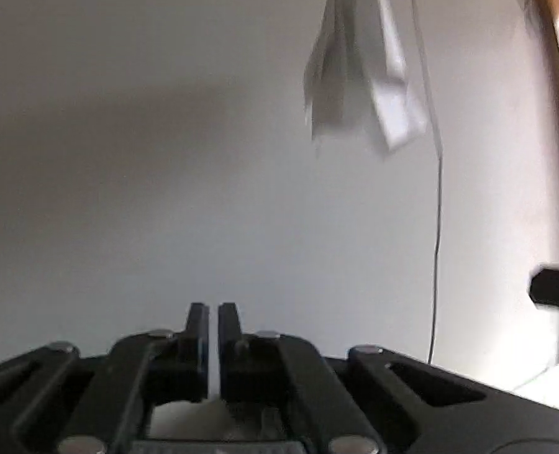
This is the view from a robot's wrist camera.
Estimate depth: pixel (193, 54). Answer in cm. approximately 72.2 centimeters
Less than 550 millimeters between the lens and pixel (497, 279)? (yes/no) no
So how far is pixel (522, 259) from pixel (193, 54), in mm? approximately 989 millimeters
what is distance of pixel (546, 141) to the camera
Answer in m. approximately 1.214 meters
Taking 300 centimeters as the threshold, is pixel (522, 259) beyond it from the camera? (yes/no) no
